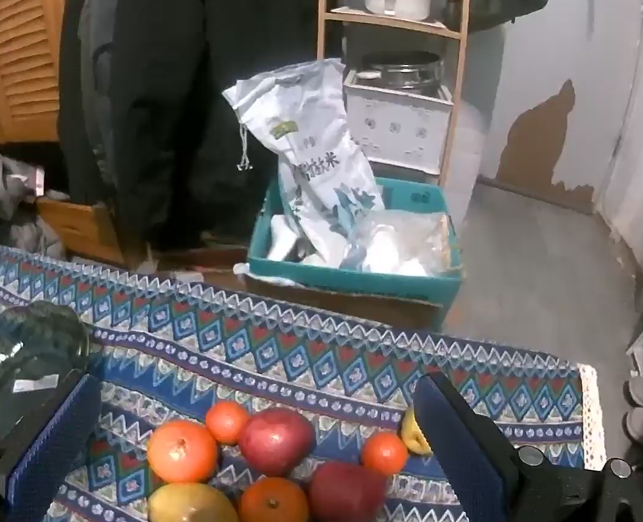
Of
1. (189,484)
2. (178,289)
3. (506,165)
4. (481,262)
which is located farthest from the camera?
(506,165)

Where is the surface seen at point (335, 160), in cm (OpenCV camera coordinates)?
(2.8, -18.2, 67.3)

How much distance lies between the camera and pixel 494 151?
149.1 centimetres

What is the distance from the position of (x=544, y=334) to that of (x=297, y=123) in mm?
900

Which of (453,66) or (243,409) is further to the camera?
(453,66)

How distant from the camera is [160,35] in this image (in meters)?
0.49

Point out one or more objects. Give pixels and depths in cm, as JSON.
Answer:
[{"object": "fruits", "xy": [274, 511], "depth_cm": 26.1}]

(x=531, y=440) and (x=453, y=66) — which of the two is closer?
(x=531, y=440)

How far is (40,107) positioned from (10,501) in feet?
3.24

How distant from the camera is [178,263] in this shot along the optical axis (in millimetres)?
919

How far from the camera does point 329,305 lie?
61.4cm

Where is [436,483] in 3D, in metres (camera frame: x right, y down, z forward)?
(0.131, 0.230, 0.334)

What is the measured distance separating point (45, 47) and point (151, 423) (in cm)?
82.0

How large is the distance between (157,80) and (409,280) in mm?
515

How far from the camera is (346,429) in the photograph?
1.242ft

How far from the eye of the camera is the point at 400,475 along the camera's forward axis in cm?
34.1

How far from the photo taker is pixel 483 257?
3.921 feet

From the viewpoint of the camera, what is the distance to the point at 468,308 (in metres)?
1.02
